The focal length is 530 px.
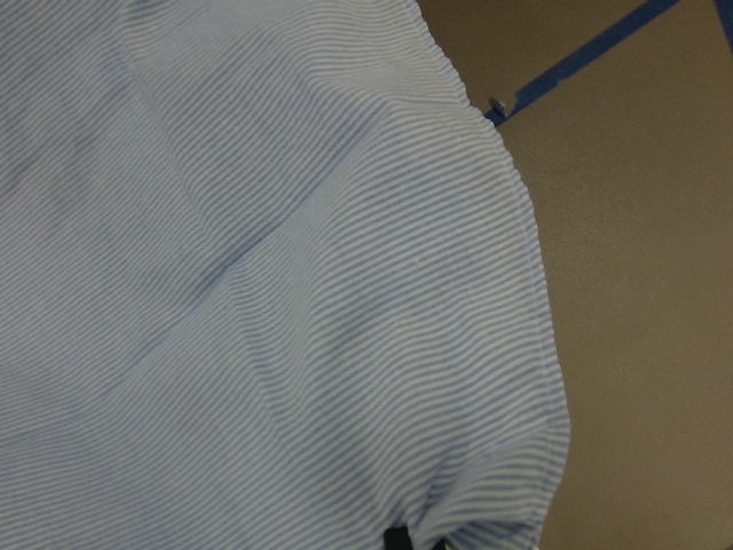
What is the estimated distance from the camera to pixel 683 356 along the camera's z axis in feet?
1.117

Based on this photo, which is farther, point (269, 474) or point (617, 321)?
point (617, 321)

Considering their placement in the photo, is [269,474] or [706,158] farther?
[706,158]

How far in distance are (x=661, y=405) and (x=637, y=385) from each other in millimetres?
22

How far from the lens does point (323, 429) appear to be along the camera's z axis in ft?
0.576

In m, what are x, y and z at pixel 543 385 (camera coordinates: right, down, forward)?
(0.057, 0.036, 0.172)

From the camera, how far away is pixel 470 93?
279 mm

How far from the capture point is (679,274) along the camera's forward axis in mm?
326

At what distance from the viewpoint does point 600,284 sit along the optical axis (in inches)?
12.68

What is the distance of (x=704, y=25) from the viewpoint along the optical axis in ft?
0.911

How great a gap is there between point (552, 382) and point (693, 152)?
0.207m

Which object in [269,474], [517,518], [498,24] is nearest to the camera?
[517,518]

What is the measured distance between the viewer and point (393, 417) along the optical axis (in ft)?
0.547

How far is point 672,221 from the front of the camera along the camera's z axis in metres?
0.315

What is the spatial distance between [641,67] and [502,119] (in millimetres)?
80

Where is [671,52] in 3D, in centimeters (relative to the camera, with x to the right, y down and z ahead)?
(16.2, -11.8, 28.1)

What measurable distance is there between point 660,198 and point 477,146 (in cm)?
18.5

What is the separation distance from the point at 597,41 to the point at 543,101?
40 mm

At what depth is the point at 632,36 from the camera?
278 millimetres

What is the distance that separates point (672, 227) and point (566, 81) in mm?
112

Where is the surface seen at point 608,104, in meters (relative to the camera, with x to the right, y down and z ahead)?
(0.131, -0.092, 0.288)

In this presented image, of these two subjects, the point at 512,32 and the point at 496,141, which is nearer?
the point at 496,141

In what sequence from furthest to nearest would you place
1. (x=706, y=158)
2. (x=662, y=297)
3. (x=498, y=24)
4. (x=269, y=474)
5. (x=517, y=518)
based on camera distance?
(x=662, y=297), (x=706, y=158), (x=498, y=24), (x=269, y=474), (x=517, y=518)
